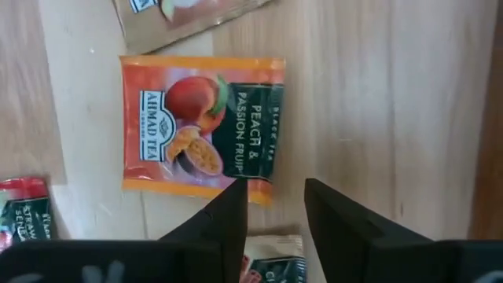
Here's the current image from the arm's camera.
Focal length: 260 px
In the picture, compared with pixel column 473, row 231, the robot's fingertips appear higher.
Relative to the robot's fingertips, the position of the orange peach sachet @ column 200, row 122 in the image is higher.
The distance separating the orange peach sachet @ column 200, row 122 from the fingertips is 4.5 cm.
